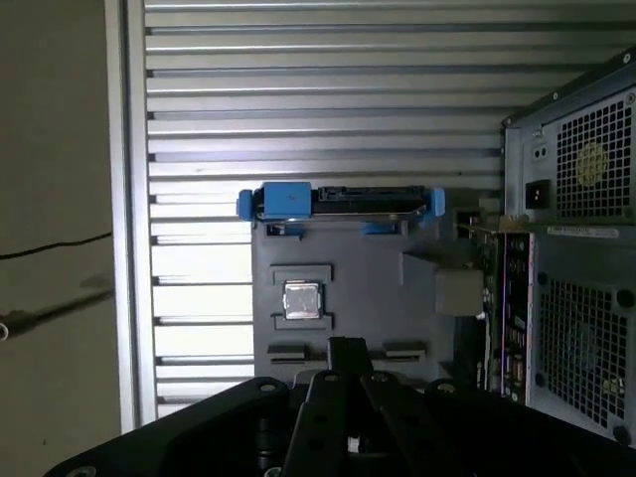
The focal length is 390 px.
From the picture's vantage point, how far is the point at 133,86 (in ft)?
1.207

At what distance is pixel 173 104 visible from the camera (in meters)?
0.371

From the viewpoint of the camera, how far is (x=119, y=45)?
364mm

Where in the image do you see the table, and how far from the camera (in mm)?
(328,89), 371 mm

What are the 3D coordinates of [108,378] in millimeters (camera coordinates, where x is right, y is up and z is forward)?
(-626, -403, 1160)

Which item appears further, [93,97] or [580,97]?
[93,97]

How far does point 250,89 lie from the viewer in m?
0.371

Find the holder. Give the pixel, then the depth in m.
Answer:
(378, 288), 0.372 m

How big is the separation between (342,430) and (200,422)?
35 millimetres

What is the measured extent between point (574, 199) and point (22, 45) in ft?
4.781

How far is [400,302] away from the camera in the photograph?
372 millimetres

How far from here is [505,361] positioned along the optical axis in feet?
1.199

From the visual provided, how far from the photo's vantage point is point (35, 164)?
114.3 cm

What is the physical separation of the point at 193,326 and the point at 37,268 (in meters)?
1.049

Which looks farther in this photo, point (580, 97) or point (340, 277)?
point (340, 277)

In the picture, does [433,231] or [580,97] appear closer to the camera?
[580,97]

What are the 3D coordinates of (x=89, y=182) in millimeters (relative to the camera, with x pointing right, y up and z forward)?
(-672, 179, 1144)

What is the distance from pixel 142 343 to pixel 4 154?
113.4cm

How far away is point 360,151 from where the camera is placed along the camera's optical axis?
0.374 m

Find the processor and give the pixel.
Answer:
(302, 300)
